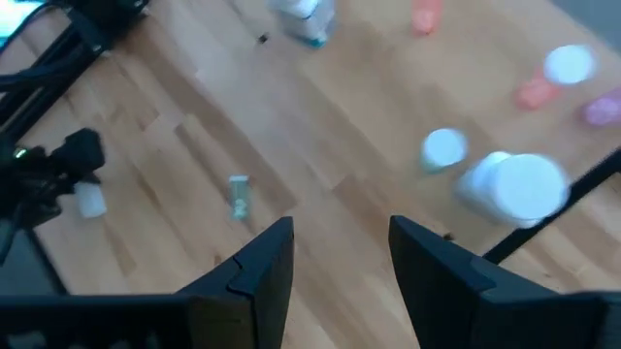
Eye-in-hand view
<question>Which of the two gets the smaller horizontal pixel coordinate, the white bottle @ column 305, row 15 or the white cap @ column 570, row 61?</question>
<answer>The white bottle.</answer>
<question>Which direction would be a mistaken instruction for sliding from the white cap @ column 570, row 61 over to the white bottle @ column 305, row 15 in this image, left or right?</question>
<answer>Right.</answer>
